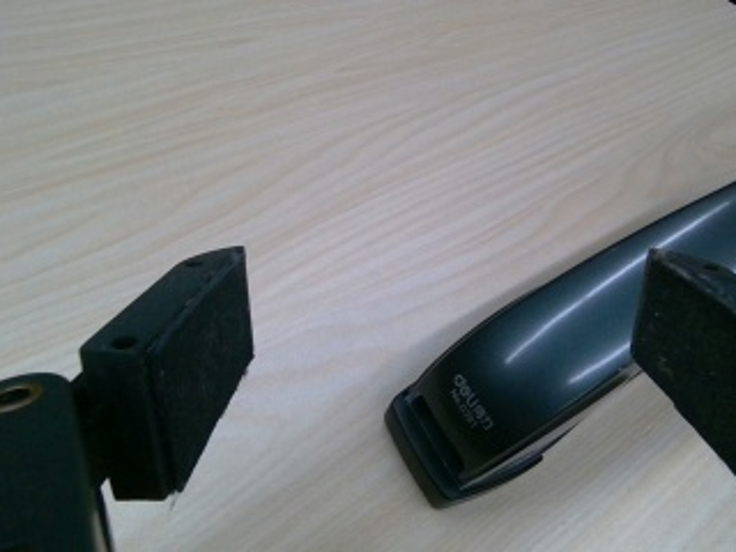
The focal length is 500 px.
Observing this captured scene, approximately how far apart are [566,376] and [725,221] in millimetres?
97

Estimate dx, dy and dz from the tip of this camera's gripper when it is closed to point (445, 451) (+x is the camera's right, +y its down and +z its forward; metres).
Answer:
(0.010, 0.064, 0.074)

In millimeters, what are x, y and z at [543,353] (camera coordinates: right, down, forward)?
(62, 27, 170)

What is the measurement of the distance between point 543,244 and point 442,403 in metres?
0.134

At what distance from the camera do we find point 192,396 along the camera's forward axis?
0.266 ft

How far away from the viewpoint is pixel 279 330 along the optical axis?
232 mm

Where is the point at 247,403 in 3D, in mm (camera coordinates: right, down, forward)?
(-49, 53, 211)

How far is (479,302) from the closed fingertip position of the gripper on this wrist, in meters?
0.143

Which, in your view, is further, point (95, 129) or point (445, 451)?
point (95, 129)

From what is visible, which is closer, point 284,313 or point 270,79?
point 284,313

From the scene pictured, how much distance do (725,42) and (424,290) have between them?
403mm

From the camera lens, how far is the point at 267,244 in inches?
10.14

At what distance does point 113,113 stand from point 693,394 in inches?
12.60

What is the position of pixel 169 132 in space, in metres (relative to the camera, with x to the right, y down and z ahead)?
(-0.113, -0.083, 0.297)

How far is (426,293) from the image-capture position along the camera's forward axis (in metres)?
0.249

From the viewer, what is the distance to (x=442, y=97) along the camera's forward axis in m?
0.338

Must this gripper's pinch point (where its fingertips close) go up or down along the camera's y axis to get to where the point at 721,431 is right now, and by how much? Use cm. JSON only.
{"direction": "down", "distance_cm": 2.4}

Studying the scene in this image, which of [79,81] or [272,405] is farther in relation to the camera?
[79,81]

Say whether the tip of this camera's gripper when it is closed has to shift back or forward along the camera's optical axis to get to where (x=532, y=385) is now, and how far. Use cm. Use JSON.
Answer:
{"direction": "forward", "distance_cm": 5.6}

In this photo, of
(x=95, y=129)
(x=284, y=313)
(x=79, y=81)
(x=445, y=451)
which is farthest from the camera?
(x=79, y=81)

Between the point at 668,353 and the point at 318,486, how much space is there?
0.146m

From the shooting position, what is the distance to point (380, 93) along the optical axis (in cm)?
33.4

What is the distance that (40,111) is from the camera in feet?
0.974

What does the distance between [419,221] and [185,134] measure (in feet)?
0.477

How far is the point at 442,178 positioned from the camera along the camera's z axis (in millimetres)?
294

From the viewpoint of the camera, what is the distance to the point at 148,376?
0.071 m

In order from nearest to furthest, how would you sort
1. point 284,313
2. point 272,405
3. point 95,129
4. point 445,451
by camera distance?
1. point 445,451
2. point 272,405
3. point 284,313
4. point 95,129
